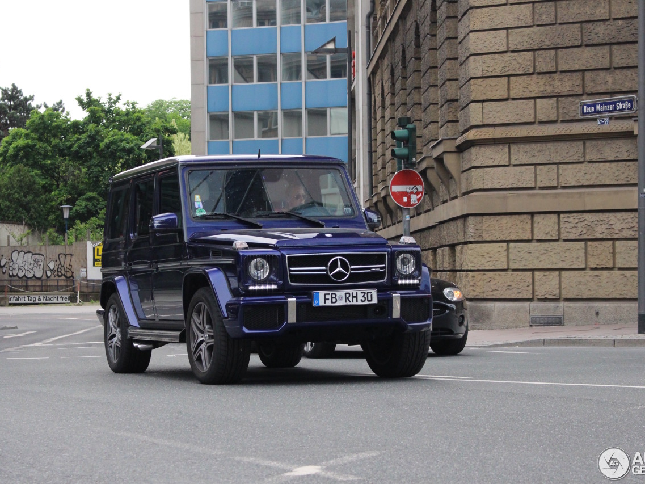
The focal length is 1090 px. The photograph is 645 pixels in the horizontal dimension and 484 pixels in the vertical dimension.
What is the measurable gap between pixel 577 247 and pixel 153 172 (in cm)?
1068

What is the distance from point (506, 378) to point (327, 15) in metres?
44.7

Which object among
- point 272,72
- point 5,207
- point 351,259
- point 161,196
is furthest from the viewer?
point 5,207

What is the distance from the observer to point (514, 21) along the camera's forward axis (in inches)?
772

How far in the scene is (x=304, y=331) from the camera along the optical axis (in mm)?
8617

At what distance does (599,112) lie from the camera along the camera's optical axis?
651 inches

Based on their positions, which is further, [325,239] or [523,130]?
[523,130]

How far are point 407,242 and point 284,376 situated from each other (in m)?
1.94

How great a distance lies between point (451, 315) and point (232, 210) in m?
4.67

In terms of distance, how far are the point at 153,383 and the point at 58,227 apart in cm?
6787

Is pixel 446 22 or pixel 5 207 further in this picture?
pixel 5 207

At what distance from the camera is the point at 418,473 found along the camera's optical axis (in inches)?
191

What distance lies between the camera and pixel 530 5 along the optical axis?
19608 millimetres

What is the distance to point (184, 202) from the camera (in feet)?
32.2

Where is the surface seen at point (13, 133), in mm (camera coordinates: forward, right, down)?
(74481, -21113, -7451)

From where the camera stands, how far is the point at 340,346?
1608 centimetres

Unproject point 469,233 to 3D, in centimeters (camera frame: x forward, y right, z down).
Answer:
(1987, 268, -15)

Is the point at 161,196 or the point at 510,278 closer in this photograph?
the point at 161,196

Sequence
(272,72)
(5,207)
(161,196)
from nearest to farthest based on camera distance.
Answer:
(161,196), (272,72), (5,207)

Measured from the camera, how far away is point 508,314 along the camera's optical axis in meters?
19.5

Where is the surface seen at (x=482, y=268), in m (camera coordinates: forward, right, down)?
(19.73, 2.89, 0.47)

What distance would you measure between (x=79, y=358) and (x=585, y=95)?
1013 centimetres

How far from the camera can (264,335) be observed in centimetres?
846
